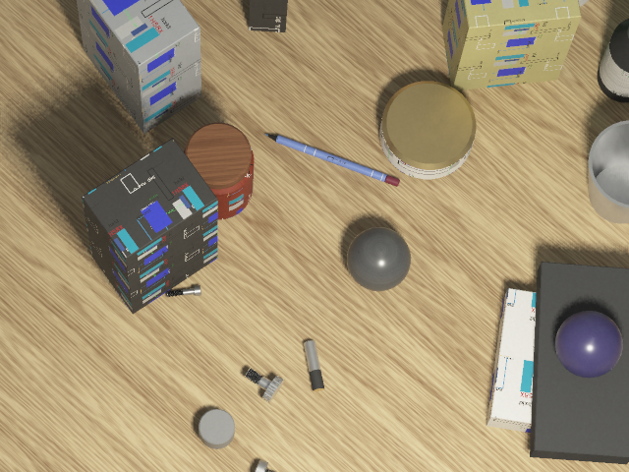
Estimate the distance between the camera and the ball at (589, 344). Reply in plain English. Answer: I'd estimate 1.91 meters.
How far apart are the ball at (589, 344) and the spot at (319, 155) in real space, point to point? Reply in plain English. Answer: Close to 0.32 meters.
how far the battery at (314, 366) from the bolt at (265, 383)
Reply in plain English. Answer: Around 0.05 meters, point to point.
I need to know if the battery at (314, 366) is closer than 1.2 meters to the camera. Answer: Nope.
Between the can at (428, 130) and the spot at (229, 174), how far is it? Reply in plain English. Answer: Roughly 0.20 meters.
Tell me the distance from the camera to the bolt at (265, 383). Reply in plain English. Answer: That's 2.00 meters.
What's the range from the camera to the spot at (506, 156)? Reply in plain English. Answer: The spot at (506, 156) sits about 2.09 meters away.
